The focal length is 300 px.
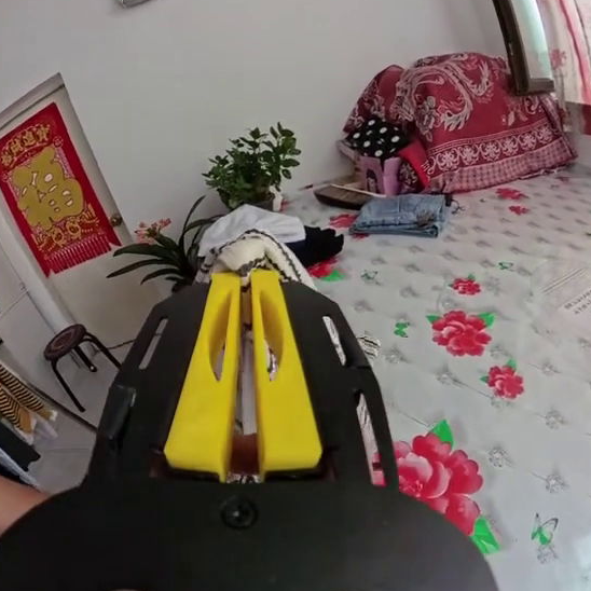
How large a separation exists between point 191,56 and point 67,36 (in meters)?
0.889

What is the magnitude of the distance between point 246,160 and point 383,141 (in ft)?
2.688

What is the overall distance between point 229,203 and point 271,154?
334mm

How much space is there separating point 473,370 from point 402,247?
672mm

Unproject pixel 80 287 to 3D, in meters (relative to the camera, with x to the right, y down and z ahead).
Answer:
(-1.928, -0.053, 2.297)

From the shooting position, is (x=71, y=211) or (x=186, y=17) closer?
(x=186, y=17)

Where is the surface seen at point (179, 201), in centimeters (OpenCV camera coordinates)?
(-76.1, -63.6, 187.9)

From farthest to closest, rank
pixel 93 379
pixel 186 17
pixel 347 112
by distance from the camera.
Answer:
pixel 93 379
pixel 347 112
pixel 186 17

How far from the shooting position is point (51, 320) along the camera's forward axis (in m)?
2.246

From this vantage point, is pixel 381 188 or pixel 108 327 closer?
pixel 381 188

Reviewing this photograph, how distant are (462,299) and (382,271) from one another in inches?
12.75

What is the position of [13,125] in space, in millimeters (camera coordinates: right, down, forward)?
(-2128, -1345, 1443)

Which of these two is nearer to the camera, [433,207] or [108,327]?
[433,207]

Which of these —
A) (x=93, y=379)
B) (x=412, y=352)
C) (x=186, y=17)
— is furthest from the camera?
(x=93, y=379)

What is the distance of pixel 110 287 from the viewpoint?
2353 mm

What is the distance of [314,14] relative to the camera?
4.804 ft

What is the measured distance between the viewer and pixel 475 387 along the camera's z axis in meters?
0.677

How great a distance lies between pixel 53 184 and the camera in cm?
181.0

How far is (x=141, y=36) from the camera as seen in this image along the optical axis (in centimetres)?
129.3

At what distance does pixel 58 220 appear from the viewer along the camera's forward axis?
1973 millimetres

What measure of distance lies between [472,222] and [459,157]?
18.56 inches

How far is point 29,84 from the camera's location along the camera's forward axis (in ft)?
3.963

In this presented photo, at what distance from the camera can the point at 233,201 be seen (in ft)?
4.687
